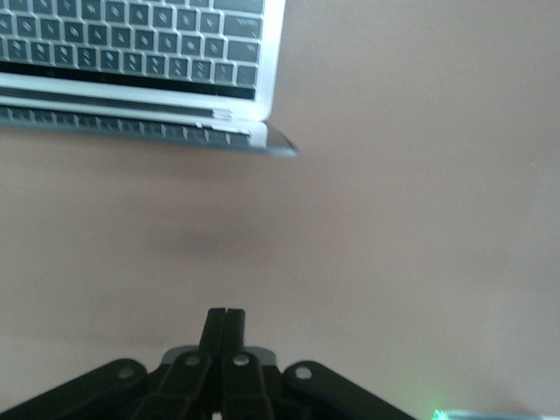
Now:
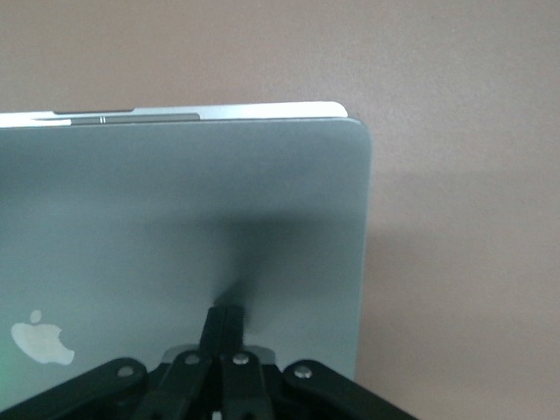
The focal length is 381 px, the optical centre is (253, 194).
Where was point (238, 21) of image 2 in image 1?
out of view
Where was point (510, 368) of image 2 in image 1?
[382, 53]
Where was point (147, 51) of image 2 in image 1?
out of view
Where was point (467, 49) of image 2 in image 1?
out of view
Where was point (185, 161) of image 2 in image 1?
out of view
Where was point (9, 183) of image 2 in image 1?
out of view
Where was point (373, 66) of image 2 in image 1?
out of view
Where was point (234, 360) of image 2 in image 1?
on the gripper
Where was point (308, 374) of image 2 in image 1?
on the gripper
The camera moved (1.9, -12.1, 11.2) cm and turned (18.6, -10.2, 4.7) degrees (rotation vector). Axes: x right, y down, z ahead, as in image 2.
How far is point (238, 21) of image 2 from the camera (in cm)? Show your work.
Same point in image 1: out of view, so can't triangulate
Estimated depth ~ 22.6 cm
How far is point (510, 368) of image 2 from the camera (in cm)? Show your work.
Same point in image 1: (382, 53)
Lens distortion: small
Without the rotation = (382, 53) rotated by (-18.6, 10.2, -4.7) degrees = (444, 165)
Disparity in y = 165 - 368 = -203 px
Pixels from centre = 165 - 194 = -29 px
Depth = (focal length * move down - pixels from centre * move ahead) / disparity = (381 * (-12.1) - (-29) * 11.2) / (-203) = (-4610.1 - (-324.8)) / (-203) = -4285.3 / (-203) = 21.1 cm
